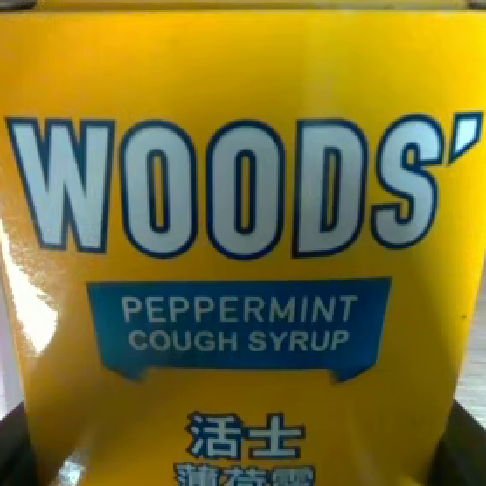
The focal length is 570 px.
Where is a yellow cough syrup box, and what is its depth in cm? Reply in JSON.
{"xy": [243, 138], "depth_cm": 5.7}
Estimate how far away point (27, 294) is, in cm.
6.4
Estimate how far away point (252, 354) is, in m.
0.07
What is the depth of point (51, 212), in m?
0.06
